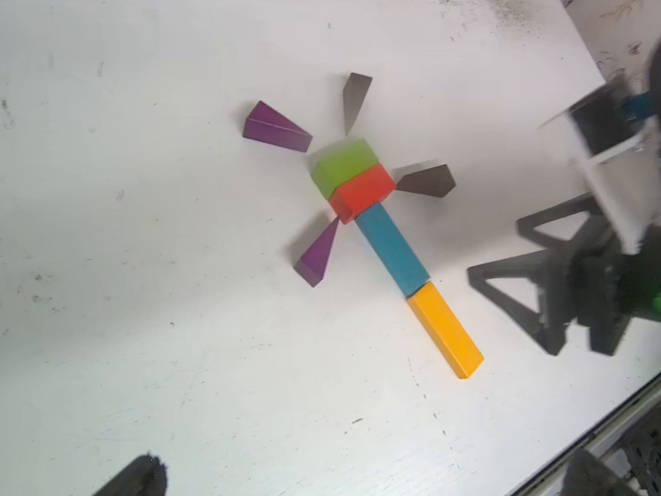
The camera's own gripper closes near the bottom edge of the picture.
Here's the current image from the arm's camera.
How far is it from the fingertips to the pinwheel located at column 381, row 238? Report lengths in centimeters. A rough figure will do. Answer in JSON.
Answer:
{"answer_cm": 31}
